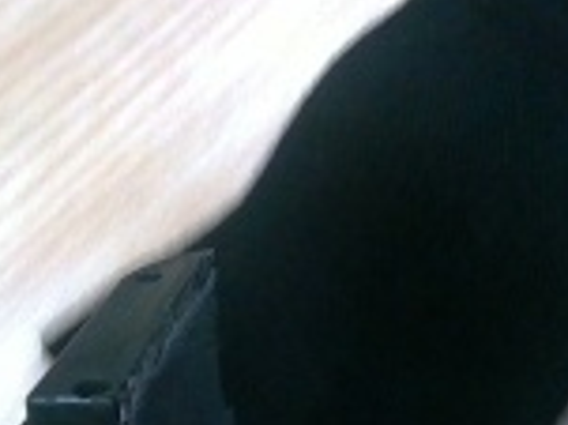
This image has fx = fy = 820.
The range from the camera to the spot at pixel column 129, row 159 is 0.16 metres.
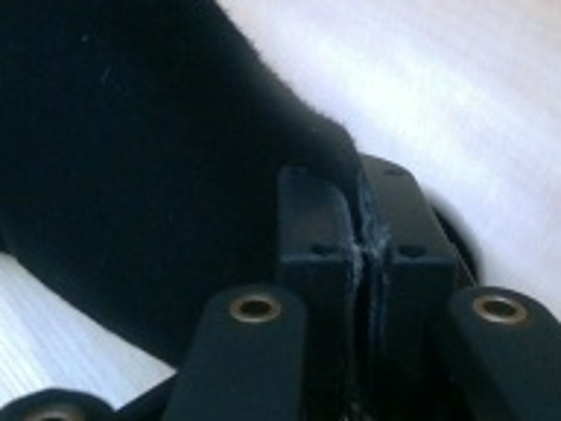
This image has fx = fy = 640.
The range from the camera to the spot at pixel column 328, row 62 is 0.22 metres.
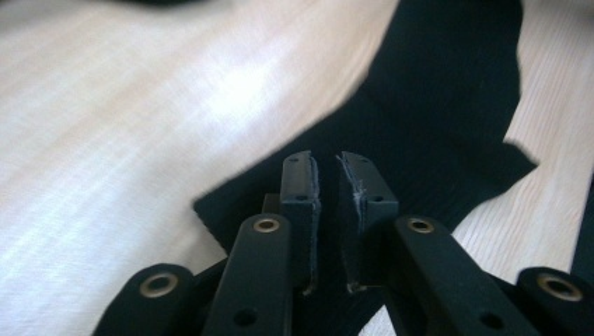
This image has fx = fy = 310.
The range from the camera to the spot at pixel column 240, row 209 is 0.11 metres.
